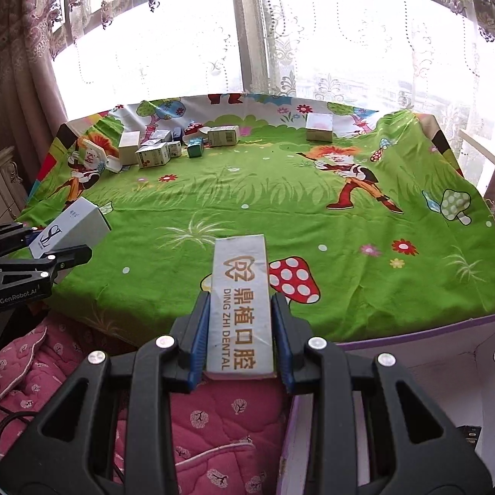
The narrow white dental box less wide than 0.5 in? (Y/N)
N
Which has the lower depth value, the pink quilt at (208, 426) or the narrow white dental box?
narrow white dental box
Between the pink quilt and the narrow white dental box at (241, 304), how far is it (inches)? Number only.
6.0
